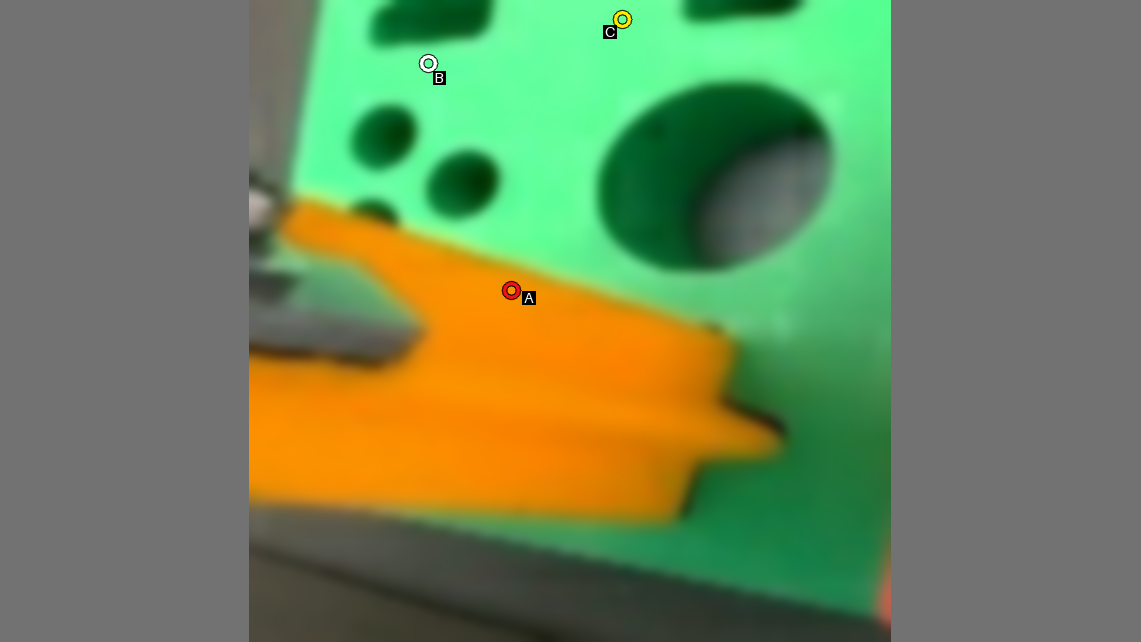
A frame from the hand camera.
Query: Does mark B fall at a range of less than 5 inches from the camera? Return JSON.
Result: {"estimate": false}
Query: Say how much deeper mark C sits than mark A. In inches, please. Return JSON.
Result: {"estimate_in": 3.9}
